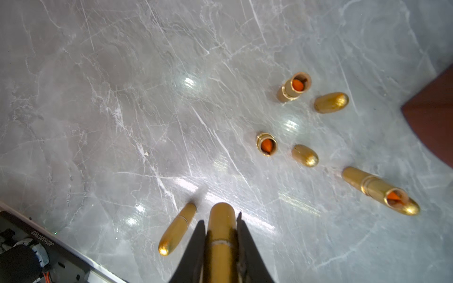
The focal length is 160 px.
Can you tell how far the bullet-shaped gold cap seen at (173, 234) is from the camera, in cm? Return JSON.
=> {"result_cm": 16.4}
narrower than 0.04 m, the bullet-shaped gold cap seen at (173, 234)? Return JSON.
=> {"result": true}
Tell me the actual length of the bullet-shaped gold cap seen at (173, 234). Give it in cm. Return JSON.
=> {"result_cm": 6.9}
